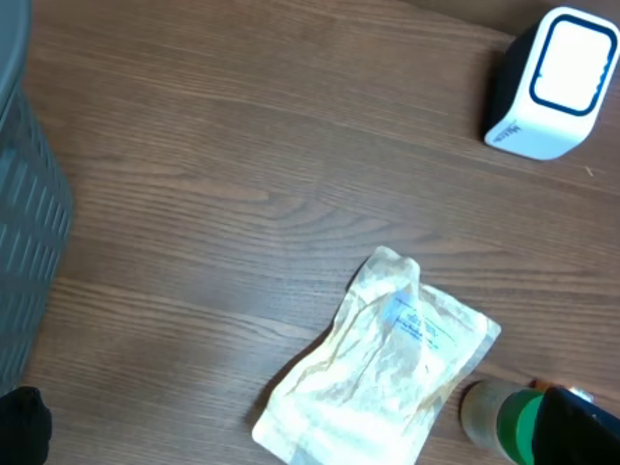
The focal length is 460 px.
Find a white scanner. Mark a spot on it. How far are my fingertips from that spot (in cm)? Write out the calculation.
Where the fingertips would meet: pixel (265, 414), depth ≈ 9.5 cm
White scanner: pixel (556, 81), depth ≈ 43.8 cm
Forward = object depth - fingertip depth = 43.8 - 9.5 = 34.3 cm
Right of the fingertips ≈ 27.9 cm
Down from the fingertips ≈ -20.1 cm
Distance = √(forward² + right² + down²) = √(34.3² + 27.9² + (-20.1)²) = 48.6 cm
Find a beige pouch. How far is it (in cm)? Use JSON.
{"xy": [382, 371], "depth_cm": 41.9}
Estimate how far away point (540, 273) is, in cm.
48.7
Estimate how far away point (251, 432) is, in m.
0.422
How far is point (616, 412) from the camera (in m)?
0.478
